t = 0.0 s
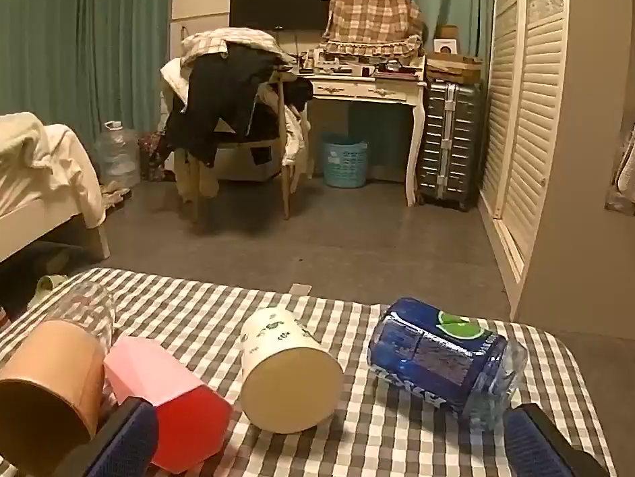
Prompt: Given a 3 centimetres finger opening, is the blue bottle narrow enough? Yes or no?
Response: no

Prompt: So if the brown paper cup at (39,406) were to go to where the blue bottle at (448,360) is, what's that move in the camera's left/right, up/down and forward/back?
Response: right 30.0 centimetres, up 4.0 centimetres, forward 2.7 centimetres

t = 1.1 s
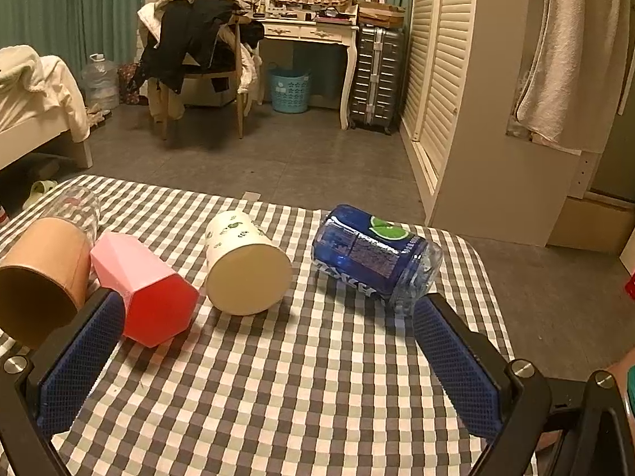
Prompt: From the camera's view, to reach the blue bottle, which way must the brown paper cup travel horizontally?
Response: right

